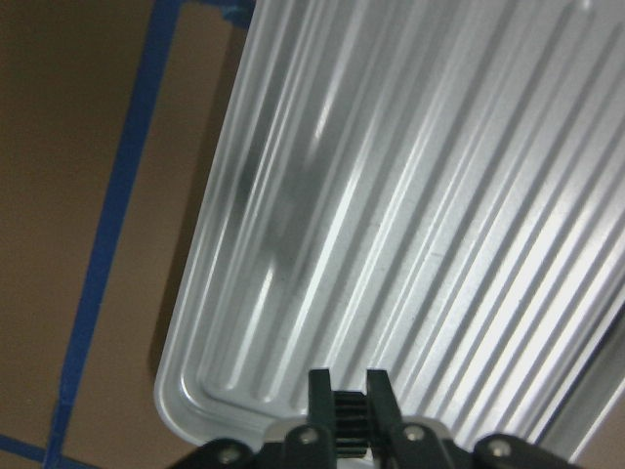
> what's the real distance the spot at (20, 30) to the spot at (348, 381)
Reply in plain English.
Somewhere around 20.3 centimeters.
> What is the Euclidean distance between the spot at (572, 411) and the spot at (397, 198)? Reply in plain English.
Somewhere around 13.8 centimeters.
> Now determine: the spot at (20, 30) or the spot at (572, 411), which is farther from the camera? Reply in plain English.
The spot at (572, 411) is more distant.
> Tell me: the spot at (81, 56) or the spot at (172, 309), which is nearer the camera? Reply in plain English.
The spot at (81, 56), I think.
